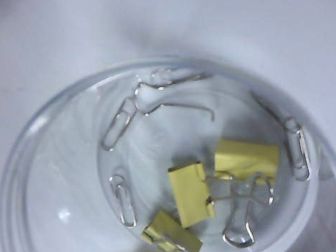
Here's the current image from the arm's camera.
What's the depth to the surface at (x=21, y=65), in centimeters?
The range from the camera to the surface at (x=21, y=65) is 15.5 cm.

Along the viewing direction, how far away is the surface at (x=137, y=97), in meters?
In camera coordinates, the surface at (x=137, y=97) has a depth of 0.146 m.

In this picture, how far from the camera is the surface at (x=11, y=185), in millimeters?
The camera is separated from the surface at (x=11, y=185) by 156 mm.

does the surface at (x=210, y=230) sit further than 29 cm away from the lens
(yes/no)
no

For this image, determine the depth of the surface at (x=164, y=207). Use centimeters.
The surface at (x=164, y=207) has a depth from the camera of 15.4 cm.

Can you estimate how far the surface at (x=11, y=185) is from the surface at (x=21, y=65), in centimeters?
The surface at (x=21, y=65) and the surface at (x=11, y=185) are 5.7 cm apart.

